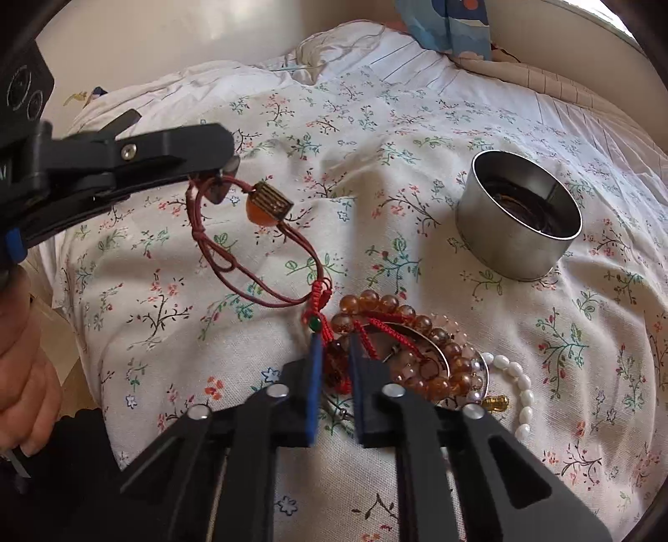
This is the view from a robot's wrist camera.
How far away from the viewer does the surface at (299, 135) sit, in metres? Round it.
0.27 m.

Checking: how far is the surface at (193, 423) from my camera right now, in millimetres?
59 mm.

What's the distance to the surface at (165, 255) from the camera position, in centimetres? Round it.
17 cm.

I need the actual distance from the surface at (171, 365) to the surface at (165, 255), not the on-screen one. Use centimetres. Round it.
10 cm.

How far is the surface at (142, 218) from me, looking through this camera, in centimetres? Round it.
20 cm.

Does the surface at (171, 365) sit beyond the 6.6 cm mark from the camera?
Yes.

